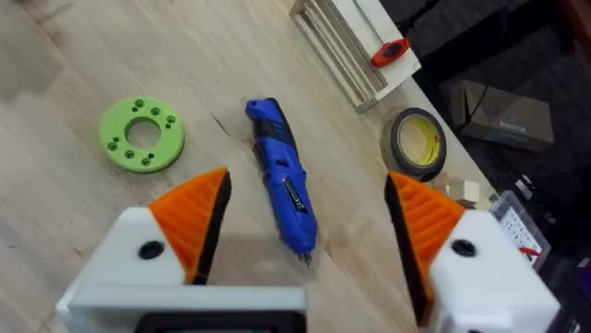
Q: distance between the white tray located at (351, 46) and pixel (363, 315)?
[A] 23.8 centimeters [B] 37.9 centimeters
B
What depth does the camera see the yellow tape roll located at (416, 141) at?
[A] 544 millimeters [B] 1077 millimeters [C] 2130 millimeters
A
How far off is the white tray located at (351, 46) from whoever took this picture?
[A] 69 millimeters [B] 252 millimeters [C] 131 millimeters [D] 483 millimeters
D
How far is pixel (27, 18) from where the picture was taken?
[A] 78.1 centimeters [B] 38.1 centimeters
B
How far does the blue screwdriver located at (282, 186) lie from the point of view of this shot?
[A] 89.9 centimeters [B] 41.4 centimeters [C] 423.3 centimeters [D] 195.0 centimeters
B
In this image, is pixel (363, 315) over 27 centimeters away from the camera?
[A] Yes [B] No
A
